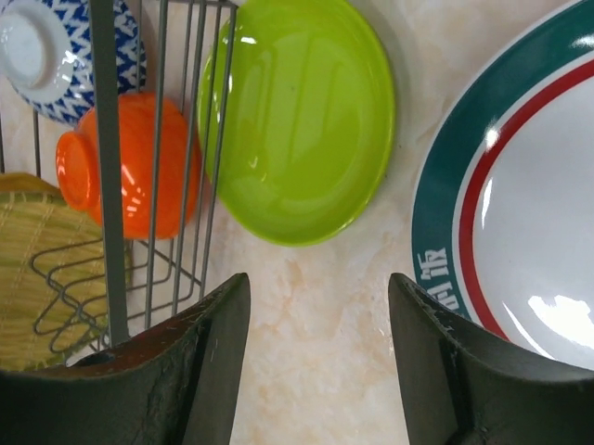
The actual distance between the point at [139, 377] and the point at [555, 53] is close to 17.5 centimeters.
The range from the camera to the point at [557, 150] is 16.1 centimeters.
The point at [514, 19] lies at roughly 16.9 centimeters from the camera.
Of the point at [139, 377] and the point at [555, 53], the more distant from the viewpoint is the point at [555, 53].
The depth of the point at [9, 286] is 35.5 centimeters.
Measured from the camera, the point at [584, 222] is 15.9 centimeters away.
